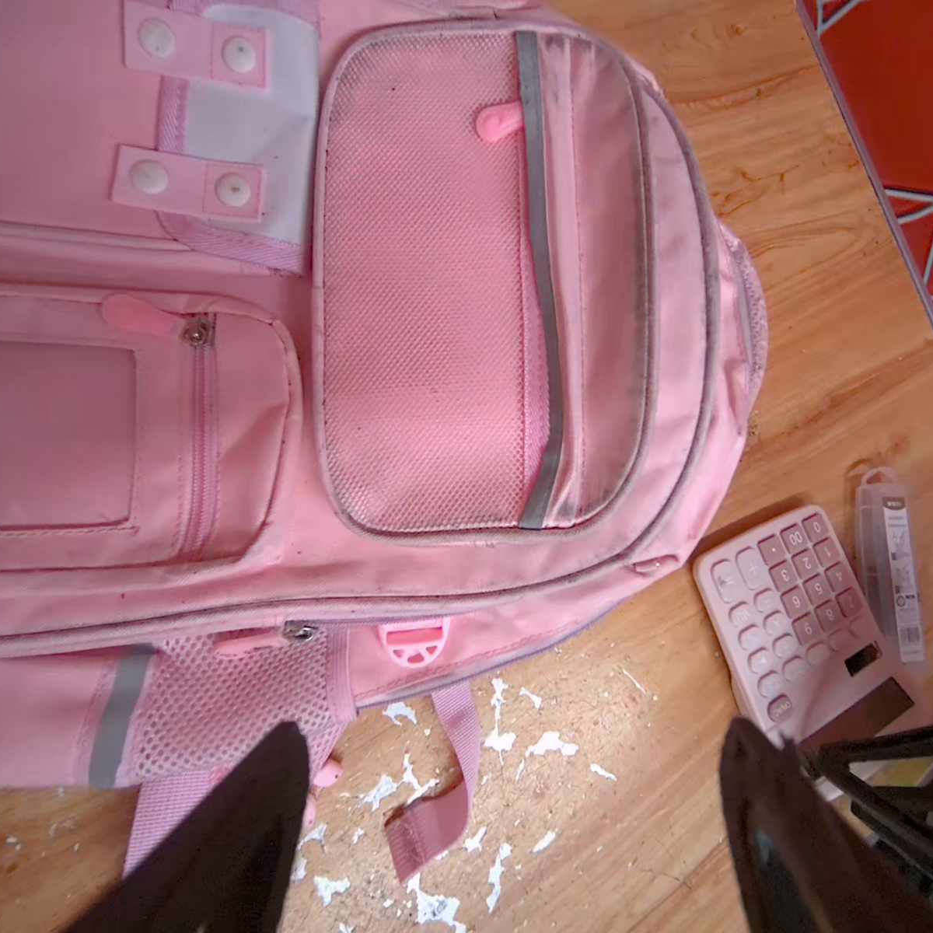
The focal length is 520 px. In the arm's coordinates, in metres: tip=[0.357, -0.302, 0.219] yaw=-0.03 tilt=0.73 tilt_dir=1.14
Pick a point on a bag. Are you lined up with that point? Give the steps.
Bag: at (263, 316)
Going straight down, the gripper lands at: (400, 647)
Offset right in the image ≈ -0.060 m
Offset up in the image ≈ 0.121 m
Image right, in the arm's axes = (cos(yaw), sin(yaw)) = (cos(-0.03), sin(-0.03)) = (1.000, -0.030)
Image up, in the arm's axes = (-sin(yaw), cos(yaw)) = (0.030, 1.000)
Move = offset right × image right + offset up × image up = -0.060 × (1.000, -0.030) + 0.121 × (0.030, 1.000) = (-0.056, 0.123) m
Target = tip + move = (0.357, -0.302) + (-0.056, 0.123) = (0.301, -0.179) m
Length of the move = √((-0.056)² + 0.123²) = 0.135 m
Lined up (within 0.02 m)? 0.135 ≥ 0.02, so no
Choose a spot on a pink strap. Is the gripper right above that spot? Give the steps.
Pink strap: at (430, 824)
Going straight down, the gripper lands at: (400, 647)
Offset right in the image ≈ 0.030 m
Offset up in the image ≈ -0.092 m
Image right, in the arm's axes = (cos(yaw), sin(yaw)) = (cos(-0.03), sin(-0.03)) = (1.000, -0.030)
Image up, in the arm's axes = (-sin(yaw), cos(yaw)) = (0.030, 1.000)
Move = offset right × image right + offset up × image up = 0.030 × (1.000, -0.030) + (-0.092) × (0.030, 1.000) = (0.027, -0.093) m
Target = tip + move = (0.357, -0.302) + (0.027, -0.093) = (0.384, -0.395) m
Length of the move = √(0.027² + (-0.093)²) = 0.097 m
Lined up (within 0.02 m)? 0.097 ≥ 0.02, so no
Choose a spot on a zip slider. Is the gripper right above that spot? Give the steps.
Zip slider: at (197, 332)
Going straight down, the gripper lands at: (400, 647)
Offset right in the image ≈ -0.082 m
Offset up in the image ≈ 0.111 m
Image right, in the arm's axes = (cos(yaw), sin(yaw)) = (cos(-0.03), sin(-0.03)) = (1.000, -0.030)
Image up, in the arm's axes = (-sin(yaw), cos(yaw)) = (0.030, 1.000)
Move = offset right × image right + offset up × image up = -0.082 × (1.000, -0.030) + 0.111 × (0.030, 1.000) = (-0.079, 0.113) m
Target = tip + move = (0.357, -0.302) + (-0.079, 0.113) = (0.278, -0.189) m
Length of the move = √((-0.079)² + 0.113²) = 0.138 m
Lined up (within 0.02 m)? 0.138 ≥ 0.02, so no
